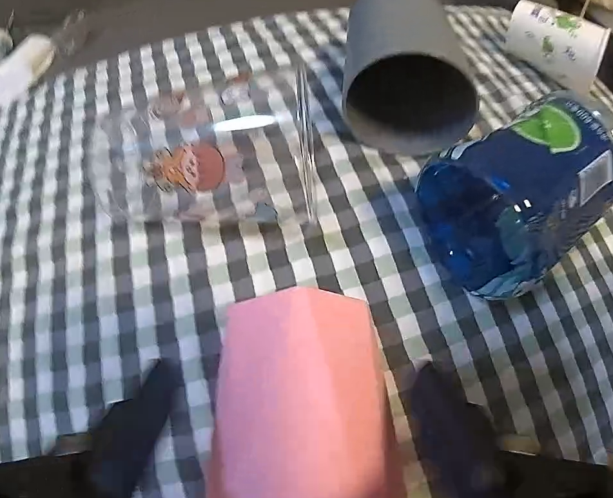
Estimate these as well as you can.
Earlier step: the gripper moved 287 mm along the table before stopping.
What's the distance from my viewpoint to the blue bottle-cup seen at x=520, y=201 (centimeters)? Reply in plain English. Depth: 12.4 centimeters.
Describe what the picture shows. A gripper's view of a checked cloth with a pink faceted object in front, a clear printed cup, a grey cup, a blue bottle-like container and a white patterned cup lying behind it.
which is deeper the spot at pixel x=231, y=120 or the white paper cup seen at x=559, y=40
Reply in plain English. The white paper cup seen at x=559, y=40, by depth.
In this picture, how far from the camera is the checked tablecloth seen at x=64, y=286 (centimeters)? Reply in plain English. Somewhere near 17.2 centimeters.
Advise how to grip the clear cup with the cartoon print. Gently, around its sides
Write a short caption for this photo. Assorted cups and a cut blue bottle lie on a checked tablecloth.
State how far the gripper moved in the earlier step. 287 mm
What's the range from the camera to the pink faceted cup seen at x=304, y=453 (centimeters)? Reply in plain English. Close to 8.8 centimeters.
